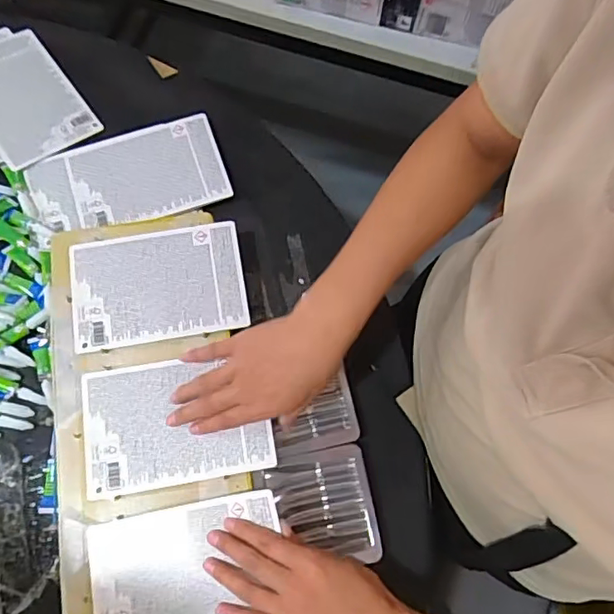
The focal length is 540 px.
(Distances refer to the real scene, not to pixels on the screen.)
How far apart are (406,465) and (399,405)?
0.201ft

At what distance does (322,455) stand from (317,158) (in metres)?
1.108

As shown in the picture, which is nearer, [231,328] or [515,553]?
[515,553]

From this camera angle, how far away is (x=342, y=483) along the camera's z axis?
51.3cm

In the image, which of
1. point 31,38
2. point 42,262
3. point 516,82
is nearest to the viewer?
point 516,82

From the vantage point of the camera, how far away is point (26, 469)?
0.524 metres

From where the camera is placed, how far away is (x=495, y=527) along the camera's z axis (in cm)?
46.0

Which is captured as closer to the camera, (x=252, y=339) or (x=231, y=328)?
(x=252, y=339)

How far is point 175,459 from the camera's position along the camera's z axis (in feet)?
1.625

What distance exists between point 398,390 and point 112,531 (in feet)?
0.993

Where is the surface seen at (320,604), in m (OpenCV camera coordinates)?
(0.011, 0.229, 0.418)

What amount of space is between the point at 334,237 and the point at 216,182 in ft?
0.485

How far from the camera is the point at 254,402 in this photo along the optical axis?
1.495 feet

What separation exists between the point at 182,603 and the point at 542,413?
0.342m

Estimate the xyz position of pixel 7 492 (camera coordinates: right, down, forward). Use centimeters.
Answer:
(-28.5, 17.6, 51.5)

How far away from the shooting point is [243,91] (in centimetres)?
157.6

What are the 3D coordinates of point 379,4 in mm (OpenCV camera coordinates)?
(89, -373, 669)

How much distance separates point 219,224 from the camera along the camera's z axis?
56.4 centimetres

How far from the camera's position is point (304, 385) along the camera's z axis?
446 millimetres

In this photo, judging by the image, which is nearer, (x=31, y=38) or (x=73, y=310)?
(x=73, y=310)

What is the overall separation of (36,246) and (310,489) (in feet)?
1.267

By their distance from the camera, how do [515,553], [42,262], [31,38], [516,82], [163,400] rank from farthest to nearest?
[31,38] > [42,262] > [163,400] > [515,553] > [516,82]

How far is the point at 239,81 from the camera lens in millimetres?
1541
